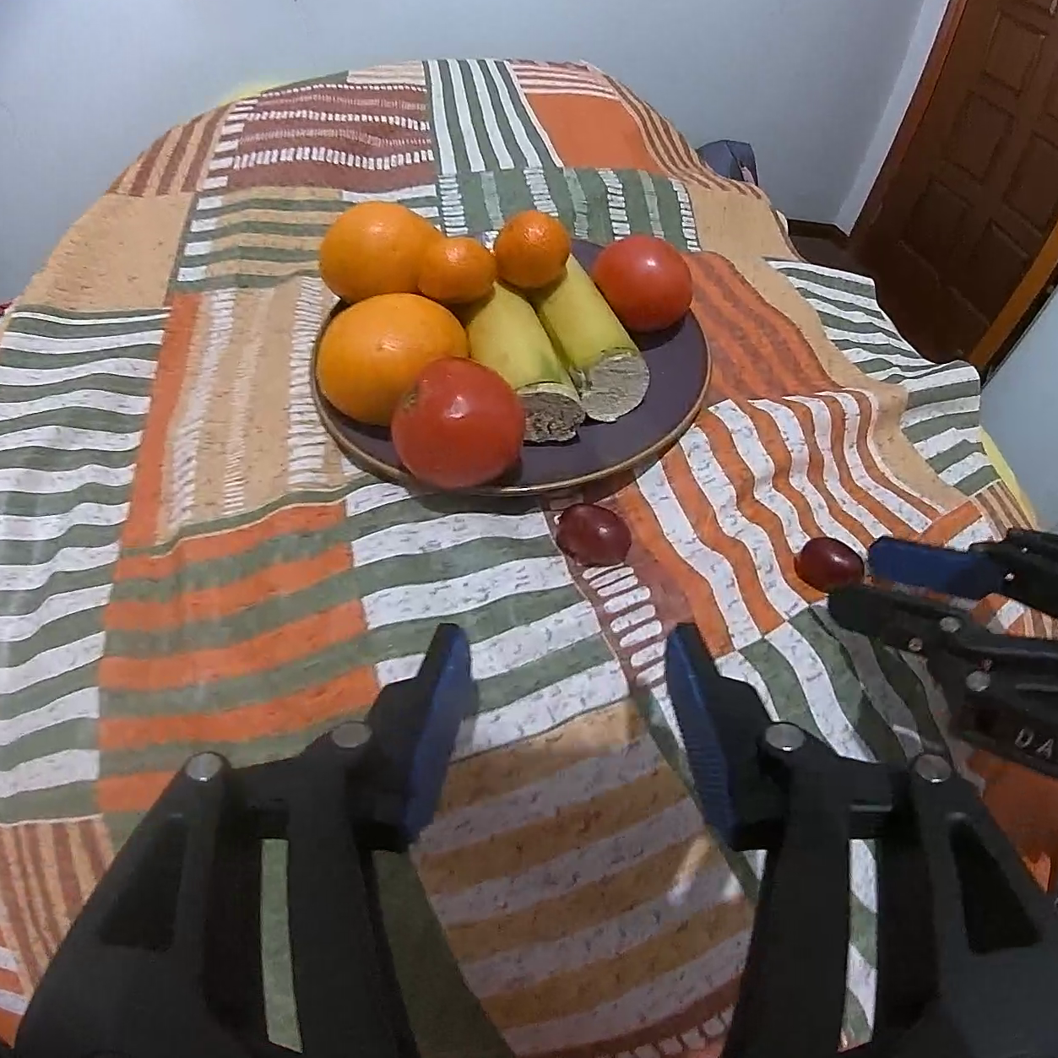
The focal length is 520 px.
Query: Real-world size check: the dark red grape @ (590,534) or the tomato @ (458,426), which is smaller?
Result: dark red grape
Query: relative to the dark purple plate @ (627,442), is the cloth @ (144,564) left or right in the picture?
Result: left
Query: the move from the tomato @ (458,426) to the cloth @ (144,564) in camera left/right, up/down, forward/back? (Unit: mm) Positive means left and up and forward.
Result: +140, -49, -1
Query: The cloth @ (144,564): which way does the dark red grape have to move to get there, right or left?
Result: left
